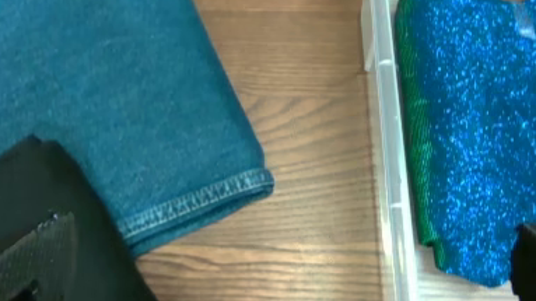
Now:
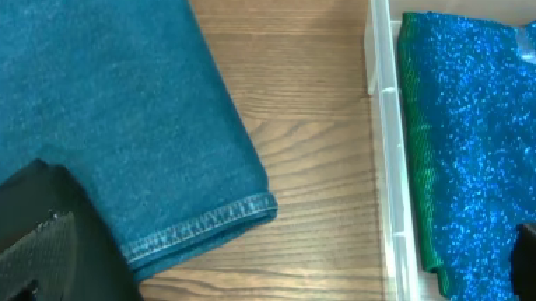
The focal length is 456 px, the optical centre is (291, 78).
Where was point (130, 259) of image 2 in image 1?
[126, 235]
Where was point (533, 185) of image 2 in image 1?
[530, 159]
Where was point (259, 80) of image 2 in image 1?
[255, 57]
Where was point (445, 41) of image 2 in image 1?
[443, 16]
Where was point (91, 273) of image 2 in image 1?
[87, 248]
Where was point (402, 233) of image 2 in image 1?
[398, 204]
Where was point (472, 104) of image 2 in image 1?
[469, 79]
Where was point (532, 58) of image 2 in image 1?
[530, 32]
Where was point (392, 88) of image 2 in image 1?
[390, 62]
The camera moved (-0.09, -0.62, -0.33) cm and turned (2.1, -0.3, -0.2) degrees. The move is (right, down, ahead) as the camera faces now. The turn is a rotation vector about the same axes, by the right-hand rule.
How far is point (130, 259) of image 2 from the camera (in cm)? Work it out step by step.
In image 1: (126, 235)
Lens distortion: small
With the camera's turn undone = (126, 235) rotated by (-2.1, 0.3, 0.2) degrees = (126, 253)
Parallax in y = 253 - 259 = -6 px, too small to triangulate
Depth by eye ~ 30.9 cm
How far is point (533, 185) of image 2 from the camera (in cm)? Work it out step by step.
In image 1: (530, 159)
Lens distortion: small
With the camera's turn undone = (530, 159) rotated by (-2.1, 0.3, 0.2) degrees = (534, 177)
Parallax in y = 177 - 185 = -8 px, too small to triangulate
Depth by eye ~ 33.4 cm
